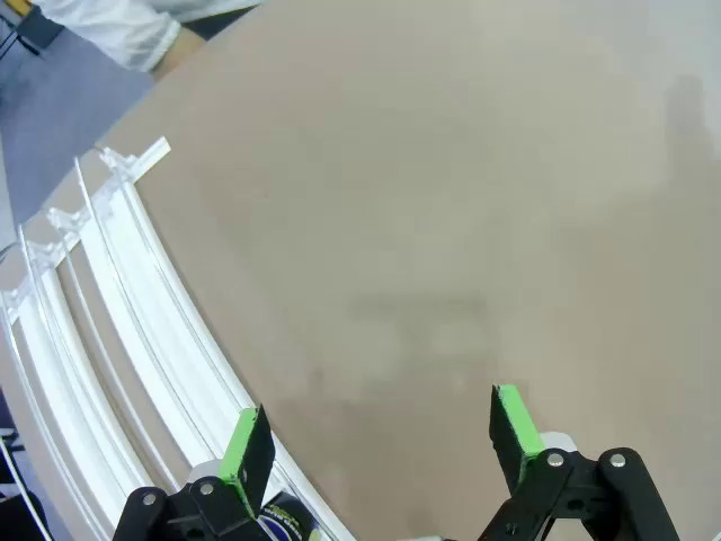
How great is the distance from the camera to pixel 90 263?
280 mm

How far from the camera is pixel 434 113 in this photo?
0.259 metres

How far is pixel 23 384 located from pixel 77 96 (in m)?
1.912

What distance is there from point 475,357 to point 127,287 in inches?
9.93

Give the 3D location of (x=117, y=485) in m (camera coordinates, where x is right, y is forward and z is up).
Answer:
(-0.198, 0.254, -0.152)

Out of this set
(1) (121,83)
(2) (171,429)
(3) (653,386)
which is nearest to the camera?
(3) (653,386)

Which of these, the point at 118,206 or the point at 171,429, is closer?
the point at 171,429

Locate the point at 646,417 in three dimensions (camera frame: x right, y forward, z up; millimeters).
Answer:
(183, 217, -83)

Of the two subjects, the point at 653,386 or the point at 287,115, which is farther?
the point at 287,115

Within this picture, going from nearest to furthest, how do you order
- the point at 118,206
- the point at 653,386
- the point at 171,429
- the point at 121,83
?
the point at 653,386 → the point at 171,429 → the point at 118,206 → the point at 121,83

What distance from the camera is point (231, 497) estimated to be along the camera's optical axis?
85 millimetres

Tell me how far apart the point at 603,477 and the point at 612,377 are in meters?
0.171

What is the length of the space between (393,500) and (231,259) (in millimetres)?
191

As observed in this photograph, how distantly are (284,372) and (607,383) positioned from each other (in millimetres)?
207

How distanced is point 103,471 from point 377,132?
0.335 meters

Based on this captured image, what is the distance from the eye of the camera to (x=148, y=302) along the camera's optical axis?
0.267 metres

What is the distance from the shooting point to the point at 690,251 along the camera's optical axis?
0.734 ft

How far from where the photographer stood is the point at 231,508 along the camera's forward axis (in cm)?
8.1

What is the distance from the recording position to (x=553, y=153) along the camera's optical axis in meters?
0.245

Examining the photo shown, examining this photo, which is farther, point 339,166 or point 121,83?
point 121,83

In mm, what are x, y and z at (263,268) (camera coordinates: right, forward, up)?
(-69, 261, 15)

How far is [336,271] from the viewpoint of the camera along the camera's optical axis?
0.836ft

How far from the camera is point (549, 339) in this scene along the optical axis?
0.763 feet
